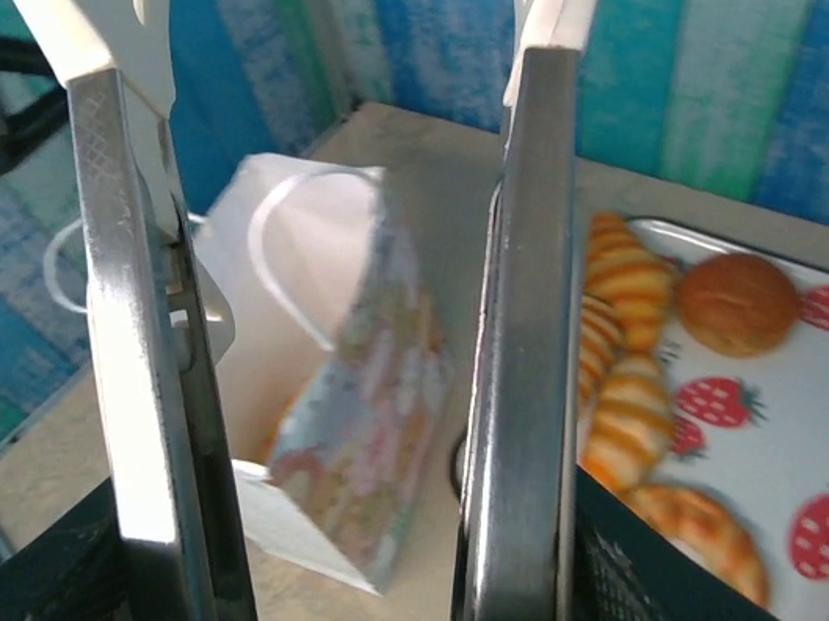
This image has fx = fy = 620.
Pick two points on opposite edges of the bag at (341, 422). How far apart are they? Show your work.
Real size: about 32.8 cm
Edges: (295, 158), (371, 590)
Apparent size = sqrt((371 - 295)^2 + (590 - 158)^2) = 439 px
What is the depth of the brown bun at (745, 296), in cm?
52.0
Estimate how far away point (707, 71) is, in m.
0.583
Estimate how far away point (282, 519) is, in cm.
38.0
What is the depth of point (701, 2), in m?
0.544
